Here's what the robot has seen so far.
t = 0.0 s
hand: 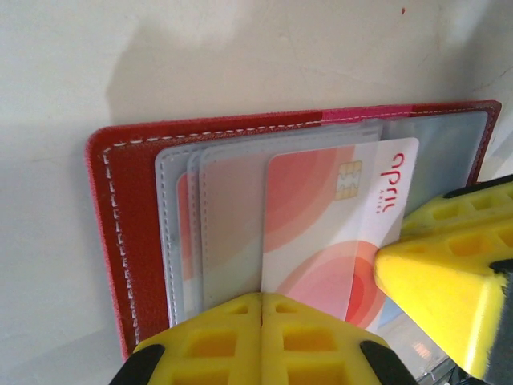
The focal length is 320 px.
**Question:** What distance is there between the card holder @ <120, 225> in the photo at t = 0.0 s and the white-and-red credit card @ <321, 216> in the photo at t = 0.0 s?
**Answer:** 55 millimetres

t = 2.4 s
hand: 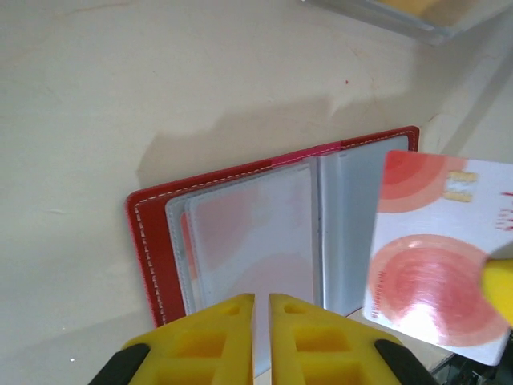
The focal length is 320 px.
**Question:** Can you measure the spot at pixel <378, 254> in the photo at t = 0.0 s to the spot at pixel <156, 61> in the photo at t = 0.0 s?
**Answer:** 93 millimetres

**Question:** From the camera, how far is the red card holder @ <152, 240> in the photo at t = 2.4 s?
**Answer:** 110 millimetres

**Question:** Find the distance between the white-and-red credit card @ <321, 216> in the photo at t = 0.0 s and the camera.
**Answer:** 93 millimetres

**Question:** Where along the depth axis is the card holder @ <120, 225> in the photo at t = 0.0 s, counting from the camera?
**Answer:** 65 millimetres

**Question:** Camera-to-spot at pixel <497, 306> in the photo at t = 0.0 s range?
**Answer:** 81 millimetres

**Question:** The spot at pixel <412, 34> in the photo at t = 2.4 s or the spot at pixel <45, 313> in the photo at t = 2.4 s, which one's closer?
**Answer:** The spot at pixel <45, 313> in the photo at t = 2.4 s

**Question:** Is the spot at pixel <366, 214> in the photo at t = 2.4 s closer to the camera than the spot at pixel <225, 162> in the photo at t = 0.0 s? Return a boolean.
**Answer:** False

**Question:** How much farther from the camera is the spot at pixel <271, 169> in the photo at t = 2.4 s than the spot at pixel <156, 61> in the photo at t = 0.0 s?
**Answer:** 69 millimetres

